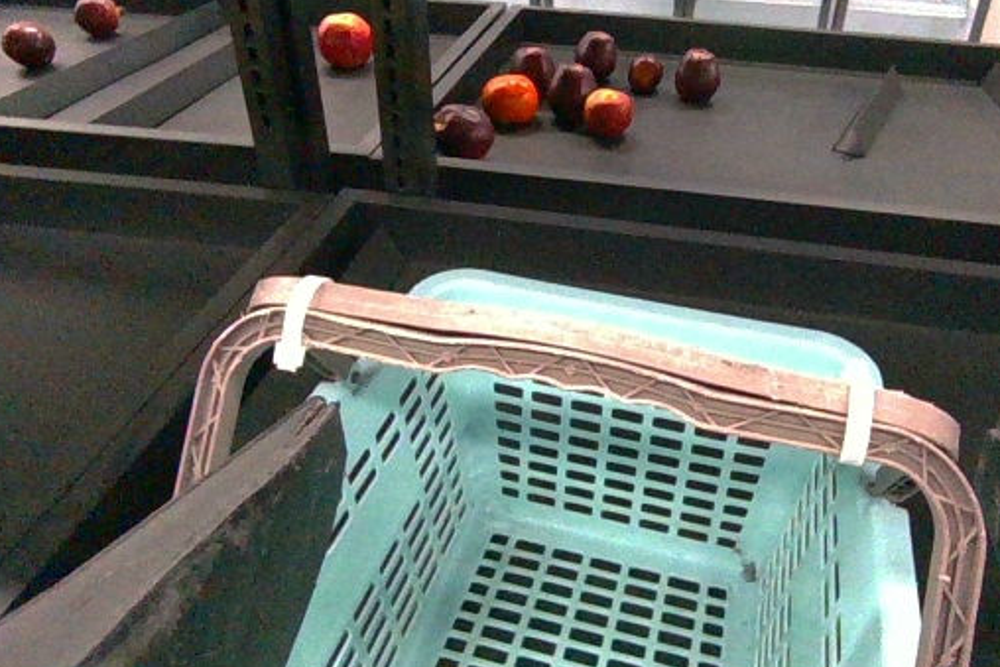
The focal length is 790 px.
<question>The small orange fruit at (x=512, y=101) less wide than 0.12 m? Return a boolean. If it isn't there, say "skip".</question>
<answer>true</answer>
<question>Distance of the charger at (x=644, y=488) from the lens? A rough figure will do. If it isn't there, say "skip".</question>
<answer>skip</answer>
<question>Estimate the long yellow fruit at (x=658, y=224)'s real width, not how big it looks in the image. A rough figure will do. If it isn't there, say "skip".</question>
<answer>skip</answer>
